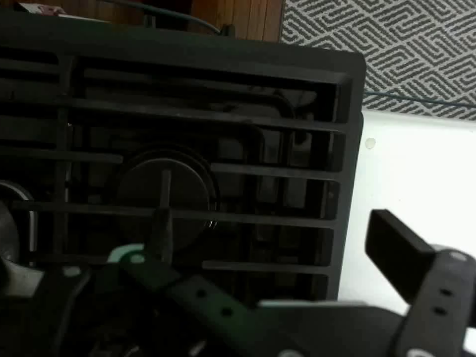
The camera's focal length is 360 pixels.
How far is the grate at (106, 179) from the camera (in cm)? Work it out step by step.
Actual span ≈ 23.4 cm
Edge pixels: (96, 264), (126, 27)
Apparent span = √((126 - 96)² + (264 - 27)²) = 239 px
Depth = focal length · actual span / apparent span = 360 · 23.4 / 239 = 35.2 cm
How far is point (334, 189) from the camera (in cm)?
38.0
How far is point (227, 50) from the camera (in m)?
0.356
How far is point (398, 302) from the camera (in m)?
0.427
